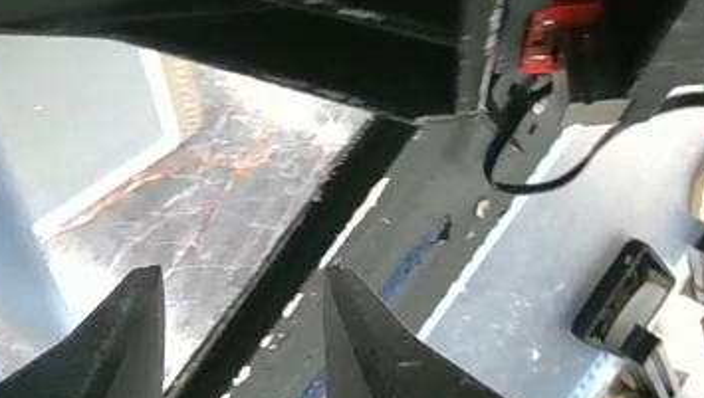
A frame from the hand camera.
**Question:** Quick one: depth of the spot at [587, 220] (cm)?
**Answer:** 54 centimetres.

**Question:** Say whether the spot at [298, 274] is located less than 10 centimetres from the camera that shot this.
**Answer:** No.

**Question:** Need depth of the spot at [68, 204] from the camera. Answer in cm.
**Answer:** 22 centimetres.

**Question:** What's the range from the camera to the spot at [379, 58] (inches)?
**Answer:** 4 inches.

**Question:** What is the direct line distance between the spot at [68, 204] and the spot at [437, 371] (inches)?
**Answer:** 6 inches.

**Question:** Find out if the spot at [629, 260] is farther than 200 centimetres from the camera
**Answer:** No.

